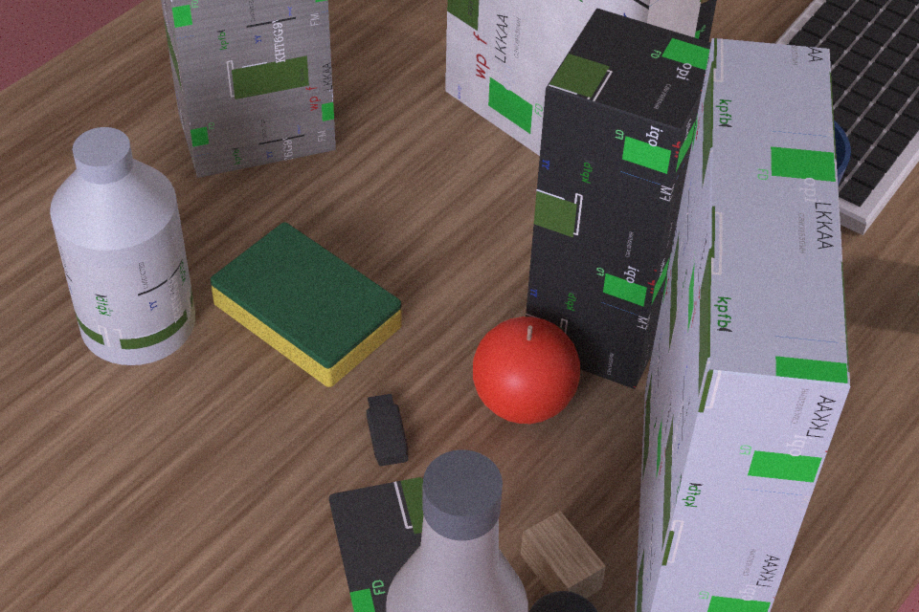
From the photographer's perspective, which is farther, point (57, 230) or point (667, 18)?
point (667, 18)

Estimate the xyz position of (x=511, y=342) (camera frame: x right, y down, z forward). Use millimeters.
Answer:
(29, 20, 853)

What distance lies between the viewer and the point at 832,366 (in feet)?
1.900

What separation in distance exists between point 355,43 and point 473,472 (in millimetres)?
574

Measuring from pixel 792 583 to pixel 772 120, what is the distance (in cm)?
27.9

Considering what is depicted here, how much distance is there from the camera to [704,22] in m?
1.042

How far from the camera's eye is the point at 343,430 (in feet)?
2.884

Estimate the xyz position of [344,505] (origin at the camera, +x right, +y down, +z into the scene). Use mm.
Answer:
(-63, 109, 846)

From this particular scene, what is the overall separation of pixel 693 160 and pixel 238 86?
1.120 ft

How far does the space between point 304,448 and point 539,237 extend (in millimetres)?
178

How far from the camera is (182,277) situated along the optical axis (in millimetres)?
885

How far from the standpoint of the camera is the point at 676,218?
0.824m

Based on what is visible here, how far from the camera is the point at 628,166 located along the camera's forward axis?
2.549 ft

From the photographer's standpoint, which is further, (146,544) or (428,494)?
(146,544)

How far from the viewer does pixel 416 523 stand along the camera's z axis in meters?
0.839

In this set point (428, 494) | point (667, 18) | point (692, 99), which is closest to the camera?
point (428, 494)

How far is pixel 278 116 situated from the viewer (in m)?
0.987
